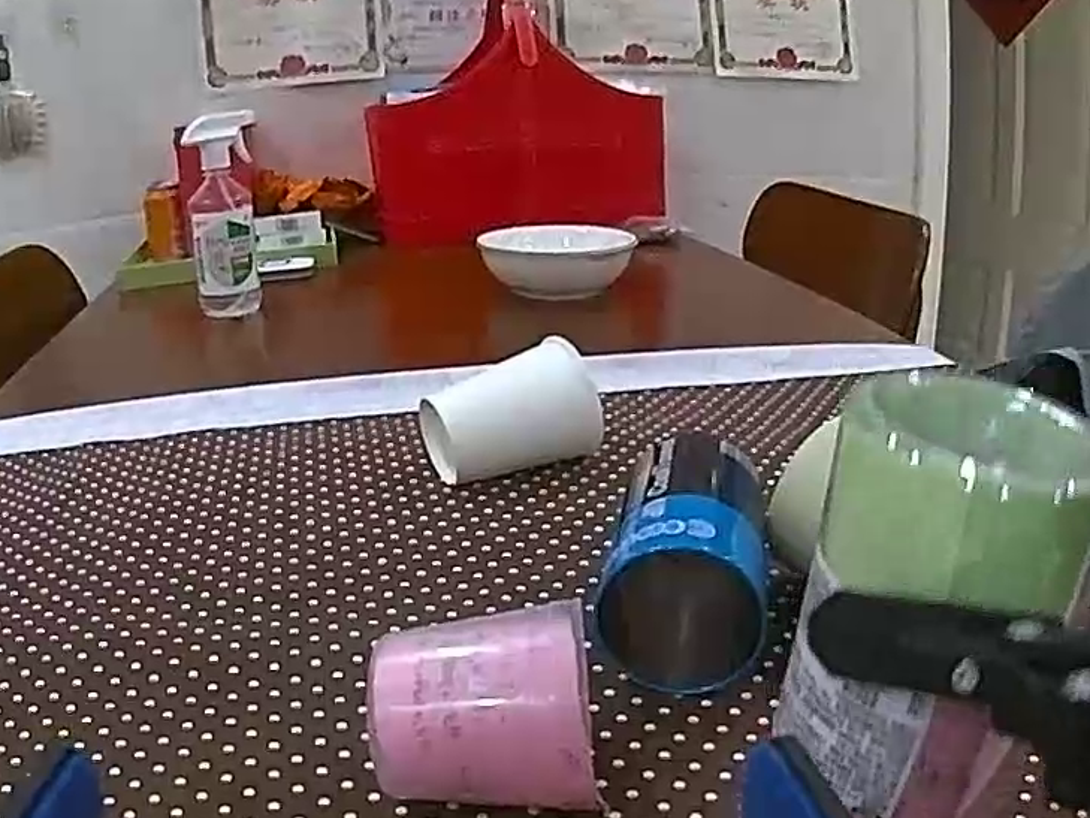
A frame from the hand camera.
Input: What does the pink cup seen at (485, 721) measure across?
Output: 67 mm.
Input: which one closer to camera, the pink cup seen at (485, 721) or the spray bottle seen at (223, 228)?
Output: The pink cup.
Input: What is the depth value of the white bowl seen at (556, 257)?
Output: 883 mm.
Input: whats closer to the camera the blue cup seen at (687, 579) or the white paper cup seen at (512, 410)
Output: The blue cup.
